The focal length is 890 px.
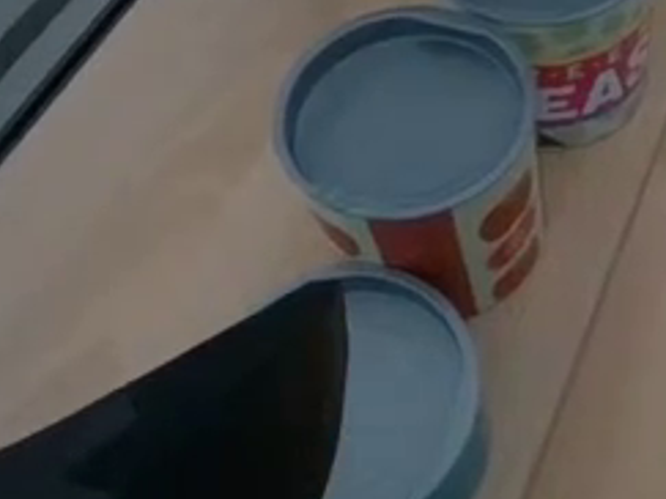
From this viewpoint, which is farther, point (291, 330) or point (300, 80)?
point (300, 80)

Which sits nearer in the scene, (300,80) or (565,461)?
(300,80)

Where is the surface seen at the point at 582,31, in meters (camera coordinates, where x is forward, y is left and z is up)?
(0.215, -0.062, 0.055)

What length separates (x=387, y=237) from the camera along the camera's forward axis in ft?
0.67

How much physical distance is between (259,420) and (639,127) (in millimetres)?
209

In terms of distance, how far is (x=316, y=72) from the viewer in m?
0.23

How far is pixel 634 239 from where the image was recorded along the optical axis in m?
0.40

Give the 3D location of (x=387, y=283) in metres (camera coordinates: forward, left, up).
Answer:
(0.216, -0.014, -0.008)

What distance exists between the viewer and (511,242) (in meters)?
0.22

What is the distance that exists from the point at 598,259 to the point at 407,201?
0.07 meters

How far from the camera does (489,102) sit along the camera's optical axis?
0.696ft

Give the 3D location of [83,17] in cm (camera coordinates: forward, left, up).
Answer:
(190.1, 48.8, 46.9)

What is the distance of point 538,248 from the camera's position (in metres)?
0.24

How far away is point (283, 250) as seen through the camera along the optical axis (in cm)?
26.6

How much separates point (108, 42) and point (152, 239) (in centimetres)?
8.7

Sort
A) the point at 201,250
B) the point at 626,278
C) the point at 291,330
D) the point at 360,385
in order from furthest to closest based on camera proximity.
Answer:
the point at 626,278
the point at 201,250
the point at 360,385
the point at 291,330

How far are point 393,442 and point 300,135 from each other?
2.96 inches

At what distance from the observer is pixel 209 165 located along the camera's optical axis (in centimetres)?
28.8

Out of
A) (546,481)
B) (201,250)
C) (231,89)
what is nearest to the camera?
(201,250)

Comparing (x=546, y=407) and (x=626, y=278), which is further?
(x=626, y=278)

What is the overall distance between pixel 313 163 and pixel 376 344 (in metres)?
0.04

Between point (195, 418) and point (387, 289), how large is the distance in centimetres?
14.5

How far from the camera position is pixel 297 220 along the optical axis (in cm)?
27.1
